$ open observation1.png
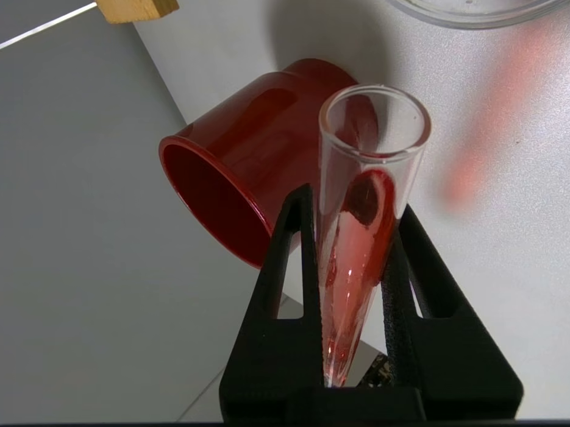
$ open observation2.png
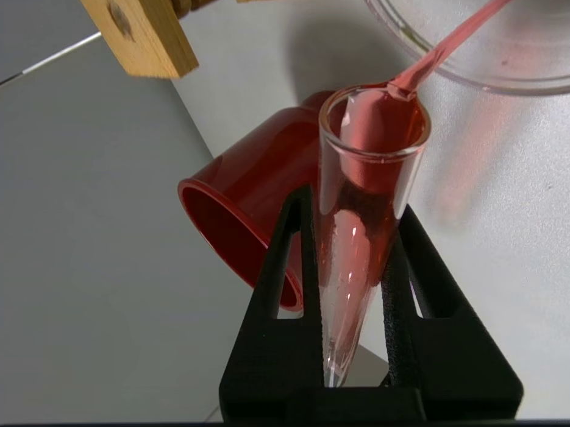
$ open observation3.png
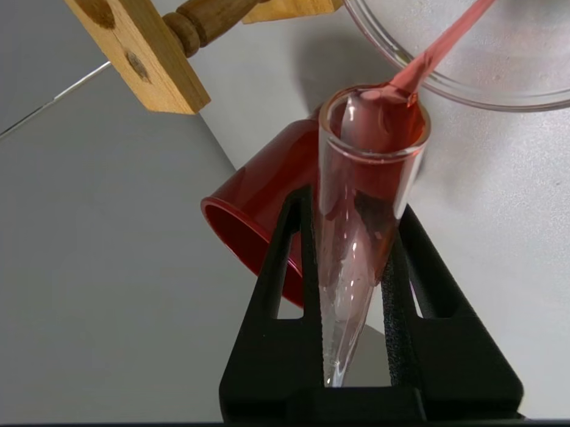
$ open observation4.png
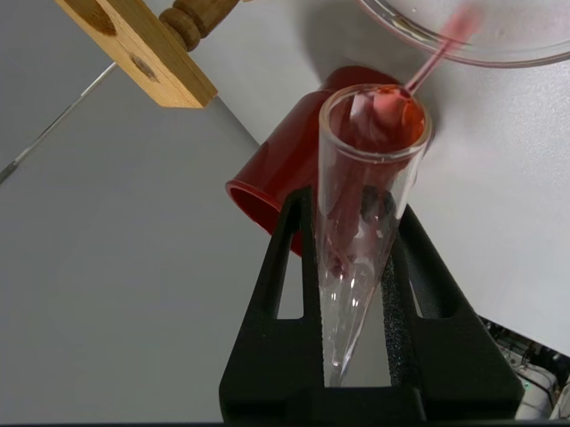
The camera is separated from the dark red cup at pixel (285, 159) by 181 mm.
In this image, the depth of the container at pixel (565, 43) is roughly 85 mm.
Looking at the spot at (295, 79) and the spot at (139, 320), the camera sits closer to the spot at (295, 79).
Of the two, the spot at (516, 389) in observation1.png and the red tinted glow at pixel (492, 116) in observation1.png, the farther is the red tinted glow at pixel (492, 116) in observation1.png.
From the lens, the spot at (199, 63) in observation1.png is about 294 mm away.
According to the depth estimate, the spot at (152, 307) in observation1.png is 430 mm from the camera.
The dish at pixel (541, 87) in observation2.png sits 89 mm from the camera.
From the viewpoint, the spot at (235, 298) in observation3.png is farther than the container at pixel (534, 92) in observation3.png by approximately 374 mm.
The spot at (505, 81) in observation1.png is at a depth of 147 mm.
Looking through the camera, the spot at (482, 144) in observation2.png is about 162 mm away.
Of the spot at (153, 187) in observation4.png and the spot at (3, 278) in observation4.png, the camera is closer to the spot at (3, 278) in observation4.png.
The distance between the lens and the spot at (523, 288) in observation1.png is 215 mm.
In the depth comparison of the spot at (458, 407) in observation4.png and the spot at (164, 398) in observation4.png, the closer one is the spot at (458, 407) in observation4.png.
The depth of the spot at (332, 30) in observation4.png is 195 mm.
